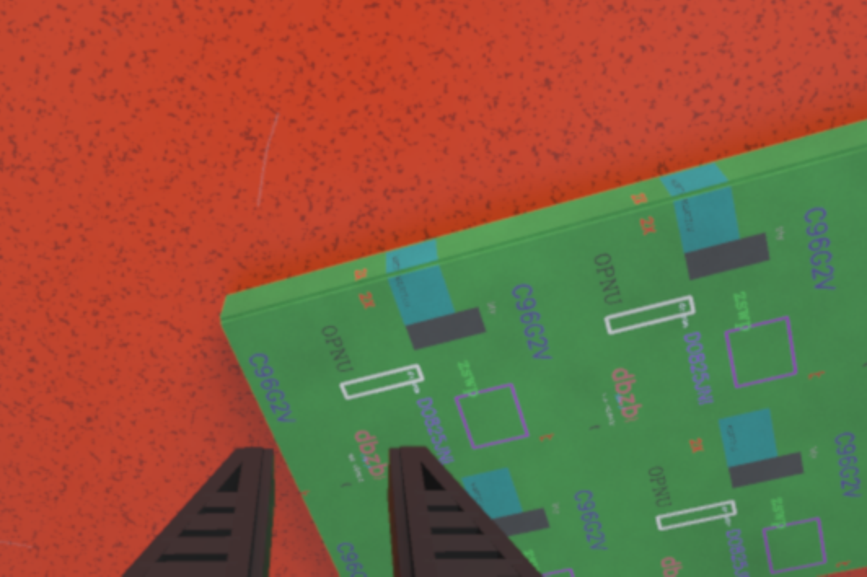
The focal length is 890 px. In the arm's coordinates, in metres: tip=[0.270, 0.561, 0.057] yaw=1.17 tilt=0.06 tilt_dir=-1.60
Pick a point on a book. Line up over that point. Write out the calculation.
Book: at (603, 372)
Where the gripper would land: (349, 234)
Offset right in the picture ≈ 0.066 m
Offset up in the picture ≈ -0.032 m
Picture right, in the arm's axes = (cos(yaw), sin(yaw)) = (cos(1.17), sin(1.17)) = (0.390, 0.921)
Picture up, in the arm's axes = (-sin(yaw), cos(yaw)) = (-0.921, 0.390)
Move = offset right × picture right + offset up × picture up = 0.066 × (0.390, 0.921) + (-0.032) × (-0.921, 0.390) = (0.055, 0.048) m
Goal = tip + move = (0.270, 0.561) + (0.055, 0.048) = (0.325, 0.609) m
Length of the move = √(0.055² + 0.048²) = 0.073 m
Lined up before moving (within 0.02 m)? 0.073 ≥ 0.02, so no
